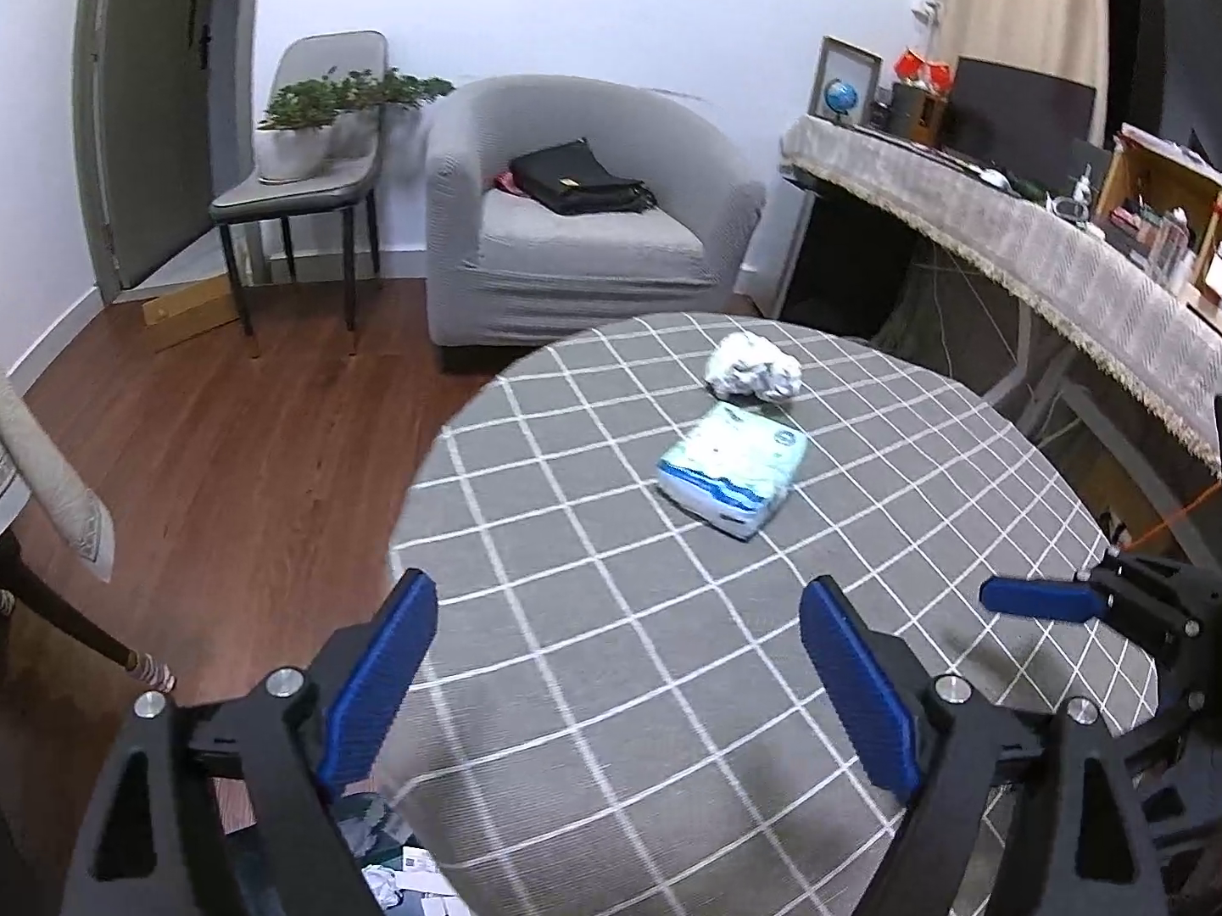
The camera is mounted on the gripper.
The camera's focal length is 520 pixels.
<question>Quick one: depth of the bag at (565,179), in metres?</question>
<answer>1.145</answer>
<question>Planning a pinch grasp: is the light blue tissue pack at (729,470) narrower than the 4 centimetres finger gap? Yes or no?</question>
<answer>No.</answer>
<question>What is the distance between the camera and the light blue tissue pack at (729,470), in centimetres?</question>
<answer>24.8</answer>
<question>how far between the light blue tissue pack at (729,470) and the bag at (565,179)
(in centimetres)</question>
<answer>111.4</answer>
